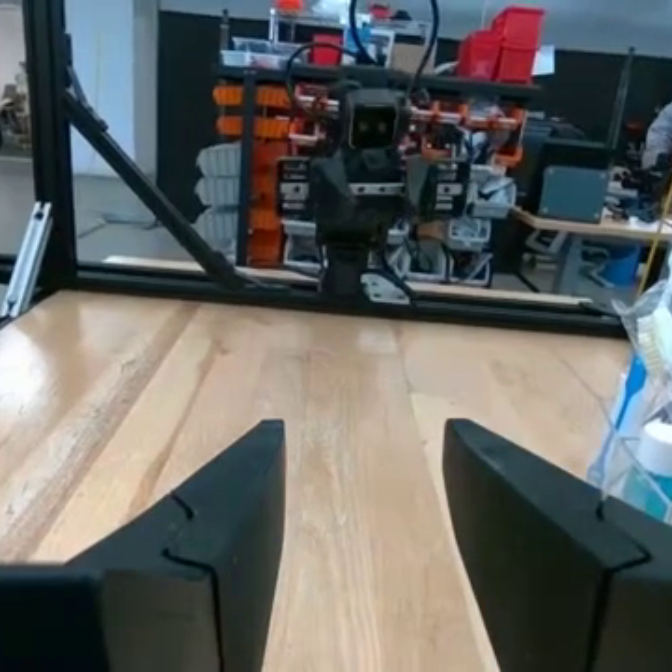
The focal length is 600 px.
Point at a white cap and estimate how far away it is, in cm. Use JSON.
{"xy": [661, 454], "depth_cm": 30.4}
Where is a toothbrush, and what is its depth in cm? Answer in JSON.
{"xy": [665, 353], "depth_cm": 27.9}
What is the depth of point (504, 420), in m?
0.520
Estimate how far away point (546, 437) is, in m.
0.497
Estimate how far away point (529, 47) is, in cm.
210.4
